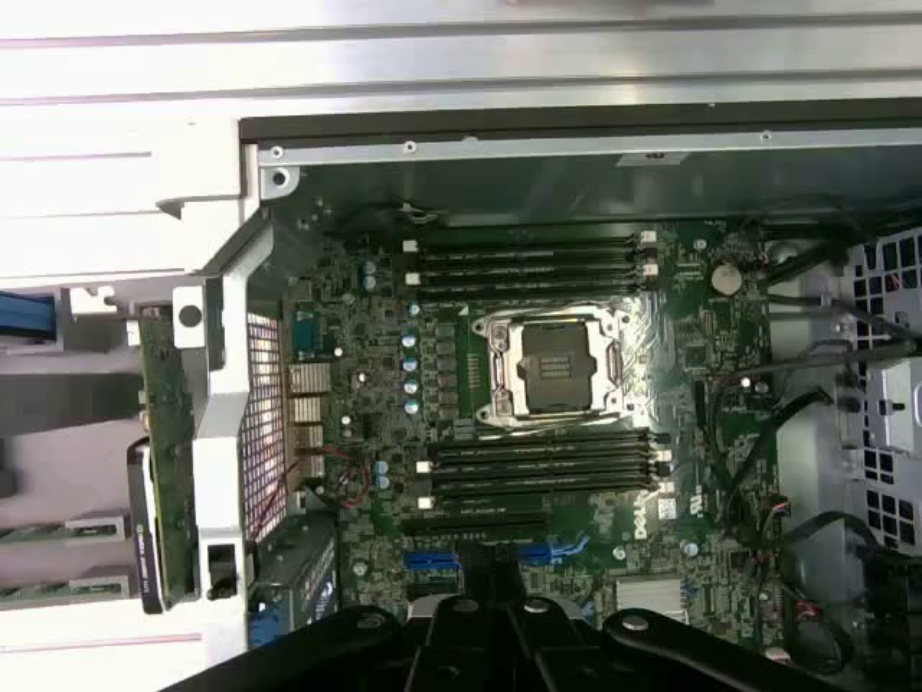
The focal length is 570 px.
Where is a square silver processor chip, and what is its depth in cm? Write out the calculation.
Pixel: (555, 359)
Edge pixels: (490, 370), (619, 361)
Size in pixels = √((619 − 490)² + (370 − 361)²) = 129 px
Actual size ≈ 8.3 cm
Distance from the camera = focal length × actual size ÷ size in pixels = 570 × 8.3 ÷ 129 = 36.7 cm
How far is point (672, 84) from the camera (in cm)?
38.8
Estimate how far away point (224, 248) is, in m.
0.215
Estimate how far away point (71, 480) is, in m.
0.362
